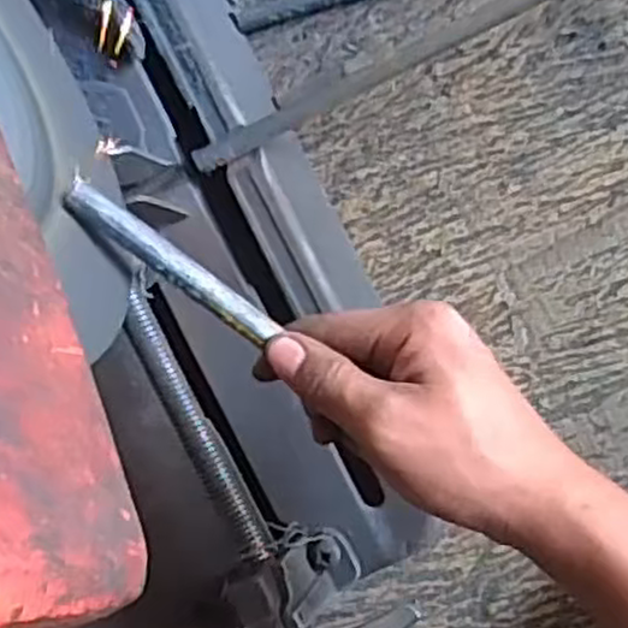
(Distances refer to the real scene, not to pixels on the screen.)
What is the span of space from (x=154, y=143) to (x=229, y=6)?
0.11 metres

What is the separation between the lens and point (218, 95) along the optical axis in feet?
1.56

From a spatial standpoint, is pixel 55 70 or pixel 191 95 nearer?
pixel 55 70

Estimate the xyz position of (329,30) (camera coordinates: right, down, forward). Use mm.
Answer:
(10, -167, 531)

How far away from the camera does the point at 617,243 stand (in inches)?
19.32

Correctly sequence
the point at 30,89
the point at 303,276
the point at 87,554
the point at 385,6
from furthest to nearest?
the point at 385,6 → the point at 303,276 → the point at 30,89 → the point at 87,554

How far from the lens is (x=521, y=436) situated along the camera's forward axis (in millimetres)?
304

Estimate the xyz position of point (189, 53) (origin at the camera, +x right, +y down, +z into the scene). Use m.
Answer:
(-0.064, -0.136, 0.477)

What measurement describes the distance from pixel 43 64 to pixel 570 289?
300mm

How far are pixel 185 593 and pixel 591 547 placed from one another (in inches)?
11.01

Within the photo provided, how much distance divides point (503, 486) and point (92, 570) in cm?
14.7

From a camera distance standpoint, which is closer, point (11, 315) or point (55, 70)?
point (11, 315)

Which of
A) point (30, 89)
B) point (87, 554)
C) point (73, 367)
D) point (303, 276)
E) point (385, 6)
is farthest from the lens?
point (385, 6)

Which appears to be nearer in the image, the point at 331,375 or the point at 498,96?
the point at 331,375

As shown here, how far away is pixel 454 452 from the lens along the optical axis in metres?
0.30

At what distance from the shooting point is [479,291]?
51.2cm

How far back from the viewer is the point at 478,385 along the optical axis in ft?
1.01

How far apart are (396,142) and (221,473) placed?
0.22m

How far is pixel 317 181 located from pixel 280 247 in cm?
7.4

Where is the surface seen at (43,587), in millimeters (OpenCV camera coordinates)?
(-56, 58, 188)

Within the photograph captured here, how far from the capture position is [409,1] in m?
0.52

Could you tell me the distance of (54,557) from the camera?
19.2 cm

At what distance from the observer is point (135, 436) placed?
0.49 metres
